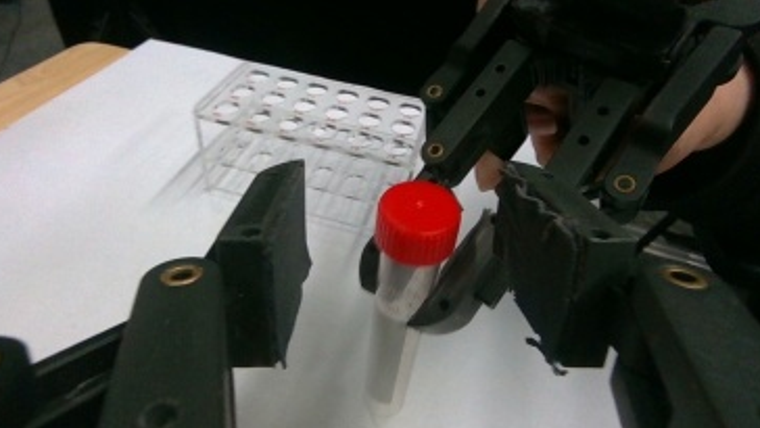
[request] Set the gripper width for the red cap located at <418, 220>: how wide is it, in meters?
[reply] 0.020 meters, roughly.
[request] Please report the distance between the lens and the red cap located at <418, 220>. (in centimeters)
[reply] Roughly 11.1 centimeters.
